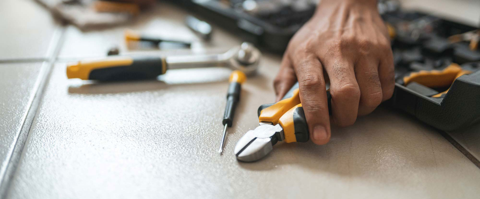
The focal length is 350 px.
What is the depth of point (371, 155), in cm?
33.0
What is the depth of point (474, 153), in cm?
33.6
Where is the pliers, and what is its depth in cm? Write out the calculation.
Pixel: (275, 127)
Endpoints: (237, 158), (327, 90)
Apparent span = sqrt((327 - 237)^2 + (158 - 90)^2) = 113 px
Actual span: about 10.3 cm
Distance from the camera = focal length * actual span / apparent span = 350 * 10.3 / 113 = 31.9 cm
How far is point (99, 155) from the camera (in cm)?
32.2
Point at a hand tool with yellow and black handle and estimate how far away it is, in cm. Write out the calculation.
Pixel: (161, 65)
Endpoints: (66, 72), (261, 55)
Apparent span = sqrt((261 - 66)^2 + (72 - 55)^2) = 196 px
Actual span: about 23.8 cm
Distance from the camera = focal length * actual span / apparent span = 350 * 23.8 / 196 = 42.5 cm
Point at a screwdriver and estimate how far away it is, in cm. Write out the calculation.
Pixel: (231, 102)
Endpoints: (220, 153), (238, 70)
Apparent span = sqrt((238 - 220)^2 + (153 - 70)^2) = 85 px
Actual span: about 9.7 cm
Distance from the camera = focal length * actual span / apparent span = 350 * 9.7 / 85 = 39.9 cm
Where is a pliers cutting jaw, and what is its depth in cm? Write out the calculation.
Pixel: (258, 142)
Endpoints: (236, 156), (281, 127)
Apparent span = sqrt((281 - 236)^2 + (156 - 127)^2) = 54 px
Actual span: about 4.8 cm
Distance from the camera = focal length * actual span / apparent span = 350 * 4.8 / 54 = 31.1 cm
